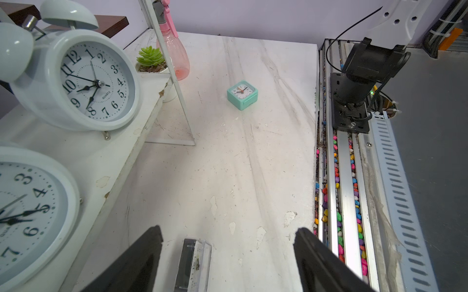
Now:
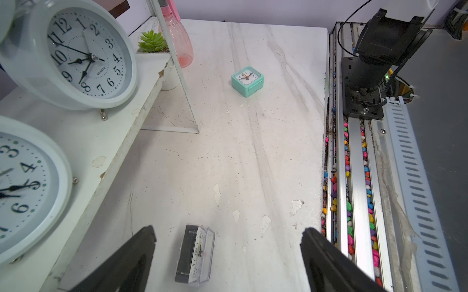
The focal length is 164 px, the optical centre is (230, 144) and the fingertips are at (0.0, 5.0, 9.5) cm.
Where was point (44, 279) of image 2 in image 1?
out of view
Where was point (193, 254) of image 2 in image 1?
[191, 267]
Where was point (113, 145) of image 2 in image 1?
[117, 165]
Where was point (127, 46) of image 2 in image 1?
[130, 70]
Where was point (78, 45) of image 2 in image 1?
[86, 73]
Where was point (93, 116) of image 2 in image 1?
[96, 136]
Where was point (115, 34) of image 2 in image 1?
[120, 60]
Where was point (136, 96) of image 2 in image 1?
[138, 116]
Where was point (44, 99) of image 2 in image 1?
[50, 122]
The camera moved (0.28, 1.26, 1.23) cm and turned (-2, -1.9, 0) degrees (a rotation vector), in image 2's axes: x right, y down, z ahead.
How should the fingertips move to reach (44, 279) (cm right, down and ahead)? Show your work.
Match in image 1: out of view, so can't triangulate
Depth by eye ≈ 10.1 cm
Right of the camera ≈ -11.5 cm
Down from the camera ≈ 7.9 cm
From the fingertips = (right, down, depth) - fingertips = (-11.5, 7.9, 10.1) - (0.0, 5.0, 9.5) = (-11.5, 2.9, 0.6) cm
Would closing now pinch that exact spot? no
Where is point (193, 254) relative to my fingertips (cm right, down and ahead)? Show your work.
Match in image 1: (191, 267)
Lens distortion: small
Corrected for the turn = (191, 267) rotated by (2, 1.9, 0) degrees = (198, 257)
Parallax in x = 198 - 193 = 5 px, too small to triangulate
Depth by eye ≈ 19.6 cm
Right of the camera ≈ -4.4 cm
Down from the camera ≈ 12.3 cm
From the fingertips = (right, down, depth) - fingertips = (-4.4, 12.3, 19.6) - (0.0, 5.0, 9.5) = (-4.4, 7.3, 10.1) cm
Would closing now pinch that exact spot? no
